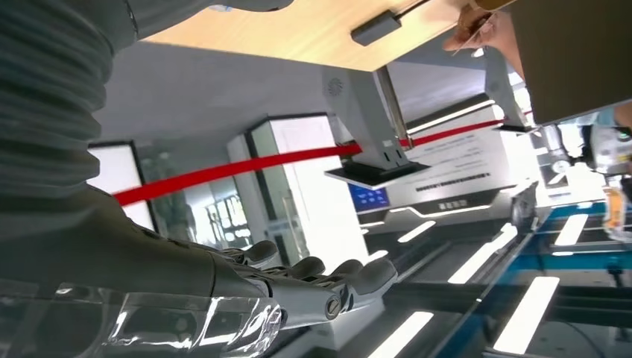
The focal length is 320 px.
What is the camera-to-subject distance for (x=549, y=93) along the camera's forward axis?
0.924ft

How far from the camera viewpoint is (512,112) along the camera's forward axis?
3123mm

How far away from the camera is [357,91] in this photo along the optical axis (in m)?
1.567

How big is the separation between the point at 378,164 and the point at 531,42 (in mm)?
1225

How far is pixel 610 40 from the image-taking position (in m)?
0.257

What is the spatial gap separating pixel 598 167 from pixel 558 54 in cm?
191.6

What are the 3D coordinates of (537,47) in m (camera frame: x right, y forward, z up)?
(0.205, 0.293, 0.125)

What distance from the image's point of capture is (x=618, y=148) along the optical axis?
5.209 ft

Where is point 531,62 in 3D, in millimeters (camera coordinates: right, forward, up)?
(201, 296, 113)

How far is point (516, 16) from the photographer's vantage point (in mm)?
307

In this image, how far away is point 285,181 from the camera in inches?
142.27

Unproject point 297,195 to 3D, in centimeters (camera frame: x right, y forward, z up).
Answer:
(-19.0, 362.2, -14.0)

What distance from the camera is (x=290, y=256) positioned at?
378.6 centimetres

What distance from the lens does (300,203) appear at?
3617 mm
